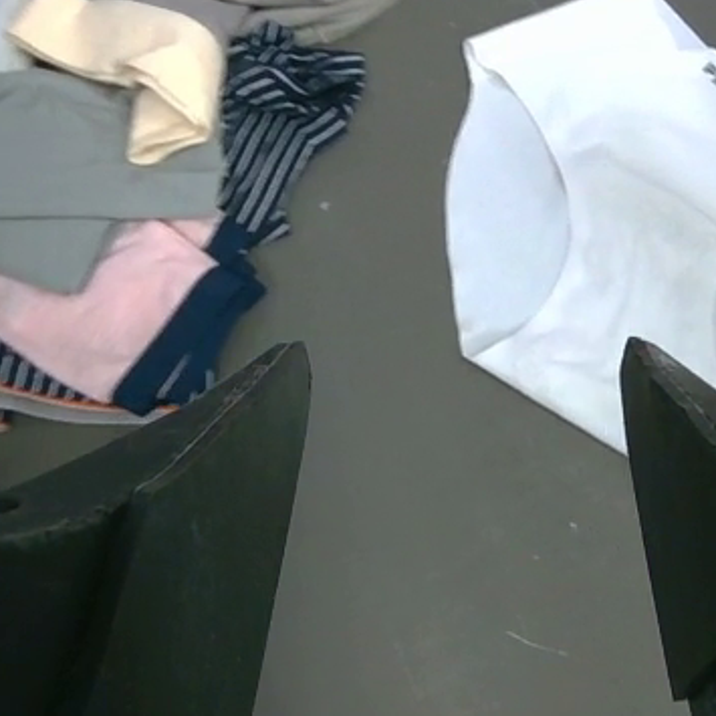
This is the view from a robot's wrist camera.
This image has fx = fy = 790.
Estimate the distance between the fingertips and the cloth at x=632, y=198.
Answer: 11 inches
